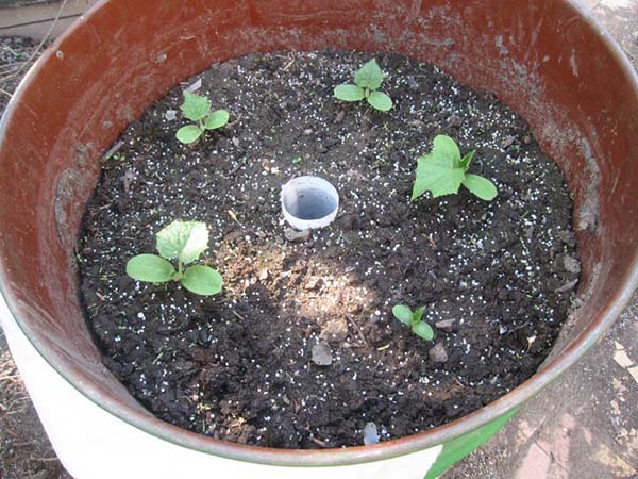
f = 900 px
Question: How wide do my fingers need to spread to hold the white plastic pipe at [309, 202]?
[A] 48 mm
[B] 72 mm
Answer: [B] 72 mm

Question: What's the distance to the white plastic pipe at [309, 202] from the camera position?
[A] 782 mm
[B] 1652 mm
[C] 1137 mm
[D] 2400 mm
Answer: [C] 1137 mm

